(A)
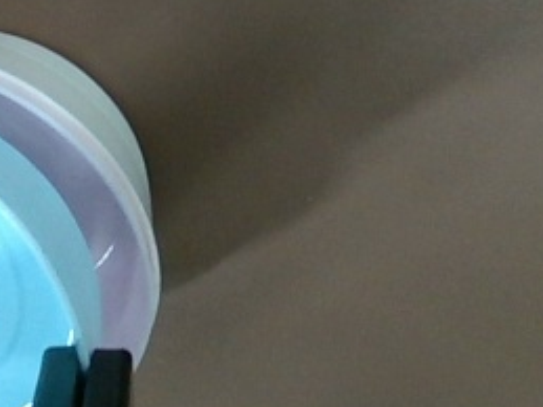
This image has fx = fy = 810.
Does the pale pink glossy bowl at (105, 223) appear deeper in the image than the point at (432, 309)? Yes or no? no
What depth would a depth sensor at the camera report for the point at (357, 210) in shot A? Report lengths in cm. 24.8 cm
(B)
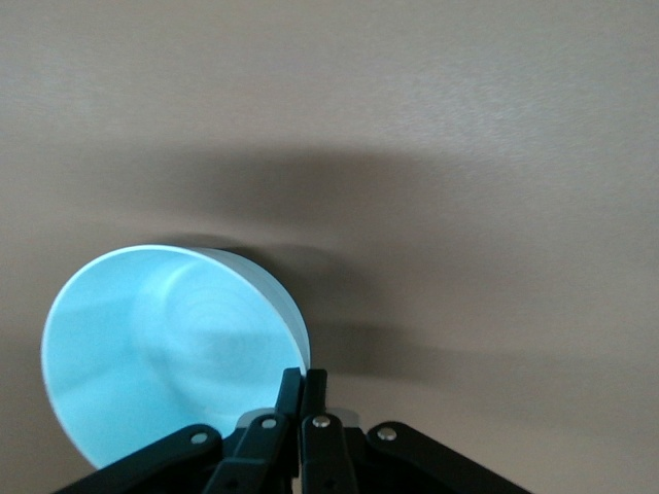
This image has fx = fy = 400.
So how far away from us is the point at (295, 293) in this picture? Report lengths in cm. 20.0 cm
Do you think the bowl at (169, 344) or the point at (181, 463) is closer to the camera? the point at (181, 463)
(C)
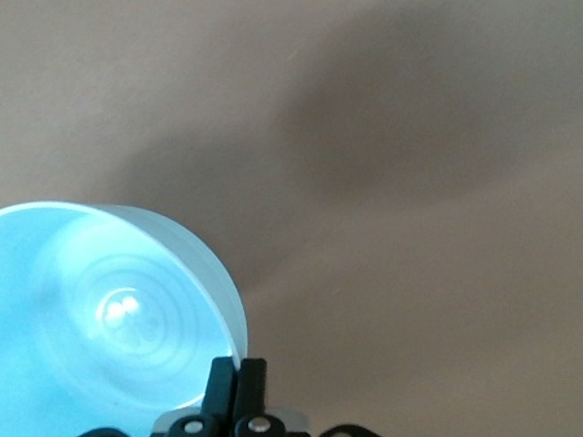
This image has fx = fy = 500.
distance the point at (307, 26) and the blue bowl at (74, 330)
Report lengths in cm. 19.6 cm
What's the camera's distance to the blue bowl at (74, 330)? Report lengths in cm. 20.4 cm
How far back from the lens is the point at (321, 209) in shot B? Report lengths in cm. 18.8 cm
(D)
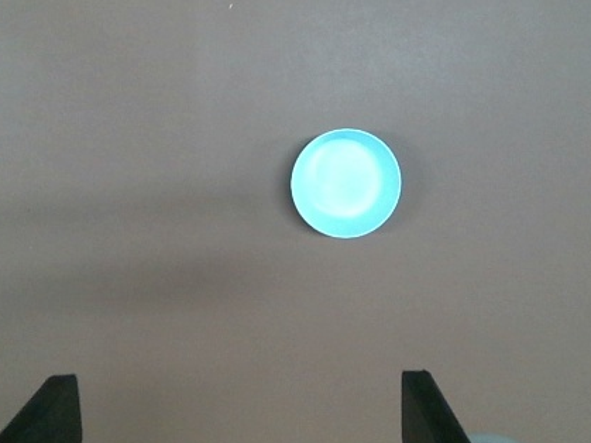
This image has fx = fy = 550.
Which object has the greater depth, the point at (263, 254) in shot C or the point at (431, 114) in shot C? the point at (263, 254) in shot C
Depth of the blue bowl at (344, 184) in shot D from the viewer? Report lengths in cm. 63.8 cm
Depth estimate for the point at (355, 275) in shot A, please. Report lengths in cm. 25.8 cm
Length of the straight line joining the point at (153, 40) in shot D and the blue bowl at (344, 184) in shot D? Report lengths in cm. 27.6 cm
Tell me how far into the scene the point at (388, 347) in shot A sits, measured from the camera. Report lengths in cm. 26.9 cm
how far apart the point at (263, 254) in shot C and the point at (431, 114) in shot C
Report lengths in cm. 14.5 cm
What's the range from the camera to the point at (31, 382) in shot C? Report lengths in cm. 19.9 cm
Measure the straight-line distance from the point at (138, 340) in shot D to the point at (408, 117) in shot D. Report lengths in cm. 42.2 cm
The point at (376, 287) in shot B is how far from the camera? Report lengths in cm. 19.3 cm
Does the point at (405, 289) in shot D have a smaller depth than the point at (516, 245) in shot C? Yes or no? no
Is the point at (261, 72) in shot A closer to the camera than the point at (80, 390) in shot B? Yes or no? no
